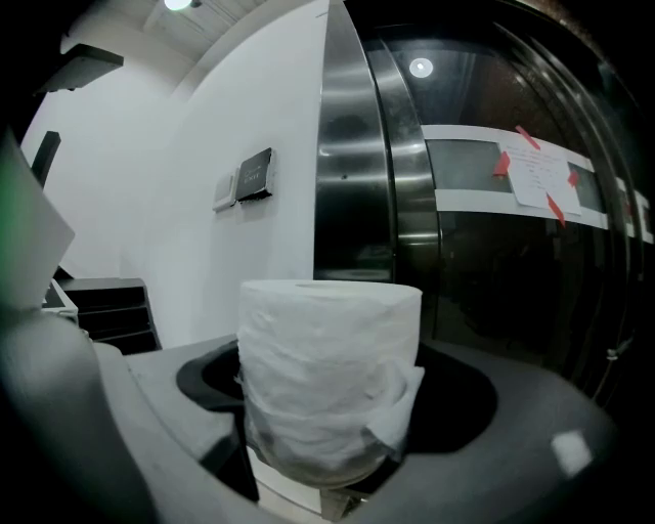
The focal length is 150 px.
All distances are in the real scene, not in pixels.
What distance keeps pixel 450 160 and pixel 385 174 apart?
326 mm

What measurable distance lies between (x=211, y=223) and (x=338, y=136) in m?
0.34

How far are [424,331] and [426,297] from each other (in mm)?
76

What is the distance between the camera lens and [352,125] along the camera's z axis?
0.14 m

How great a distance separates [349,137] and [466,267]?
0.33 m

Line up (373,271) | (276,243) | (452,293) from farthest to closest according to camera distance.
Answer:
1. (452,293)
2. (276,243)
3. (373,271)

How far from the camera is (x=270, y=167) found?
23.5 centimetres

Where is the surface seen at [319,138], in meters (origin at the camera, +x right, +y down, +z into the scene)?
(-0.010, -0.144, 0.153)

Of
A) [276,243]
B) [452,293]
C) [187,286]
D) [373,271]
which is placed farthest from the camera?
[187,286]

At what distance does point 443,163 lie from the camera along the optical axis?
28.1cm

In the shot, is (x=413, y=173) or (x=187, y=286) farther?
(x=187, y=286)

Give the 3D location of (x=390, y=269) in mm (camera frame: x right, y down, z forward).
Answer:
(53, 7, 127)

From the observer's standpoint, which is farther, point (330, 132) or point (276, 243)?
point (276, 243)

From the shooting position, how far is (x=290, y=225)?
0.739 ft

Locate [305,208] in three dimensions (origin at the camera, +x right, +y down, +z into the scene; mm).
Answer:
(-33, -77, 215)

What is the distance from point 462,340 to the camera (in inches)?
10.18

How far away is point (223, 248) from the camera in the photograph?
289 millimetres

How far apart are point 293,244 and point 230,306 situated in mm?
196

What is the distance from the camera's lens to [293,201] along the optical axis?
0.737ft

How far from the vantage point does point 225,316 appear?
0.28 meters

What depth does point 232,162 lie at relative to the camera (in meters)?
0.29

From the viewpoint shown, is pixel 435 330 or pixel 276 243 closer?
pixel 276 243

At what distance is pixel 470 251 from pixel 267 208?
41.3 cm
